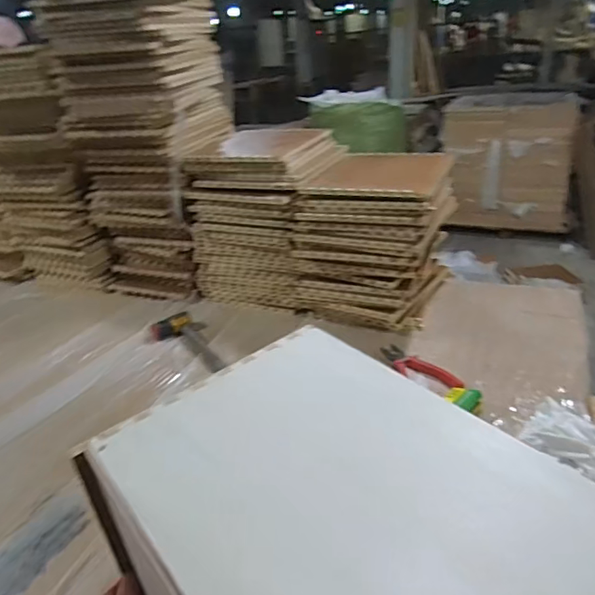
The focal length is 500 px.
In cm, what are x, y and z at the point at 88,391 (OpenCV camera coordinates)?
(-44.3, 20.0, 105.9)

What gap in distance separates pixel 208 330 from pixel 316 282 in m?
0.317

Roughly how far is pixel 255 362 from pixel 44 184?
3.570ft

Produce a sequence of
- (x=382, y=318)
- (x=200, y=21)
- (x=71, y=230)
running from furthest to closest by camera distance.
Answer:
(x=71, y=230) → (x=200, y=21) → (x=382, y=318)

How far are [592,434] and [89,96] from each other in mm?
1203

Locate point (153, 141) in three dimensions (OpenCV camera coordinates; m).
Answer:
(-0.340, -0.367, 1.174)

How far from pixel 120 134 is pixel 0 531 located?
33.10 inches

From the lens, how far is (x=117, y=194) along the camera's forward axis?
130.0 centimetres

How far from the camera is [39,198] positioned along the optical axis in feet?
4.457

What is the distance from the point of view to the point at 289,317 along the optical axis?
1.286 meters

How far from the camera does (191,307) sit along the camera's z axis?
53.60 inches

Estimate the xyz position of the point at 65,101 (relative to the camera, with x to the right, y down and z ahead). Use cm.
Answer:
(-54.3, -45.9, 116.8)

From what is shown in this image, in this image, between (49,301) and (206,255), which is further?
(49,301)

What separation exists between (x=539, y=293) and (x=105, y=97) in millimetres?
1112

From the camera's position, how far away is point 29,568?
705mm

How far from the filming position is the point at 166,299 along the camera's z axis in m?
1.386

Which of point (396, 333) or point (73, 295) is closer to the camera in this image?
point (396, 333)

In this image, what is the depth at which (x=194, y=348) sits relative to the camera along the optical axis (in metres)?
1.167

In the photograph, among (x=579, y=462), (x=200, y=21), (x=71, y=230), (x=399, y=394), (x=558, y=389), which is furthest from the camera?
(x=71, y=230)

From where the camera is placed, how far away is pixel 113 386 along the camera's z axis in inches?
41.74

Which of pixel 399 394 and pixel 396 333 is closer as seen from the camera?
pixel 399 394

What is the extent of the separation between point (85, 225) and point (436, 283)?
966mm

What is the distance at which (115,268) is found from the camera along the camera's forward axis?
56.89 inches
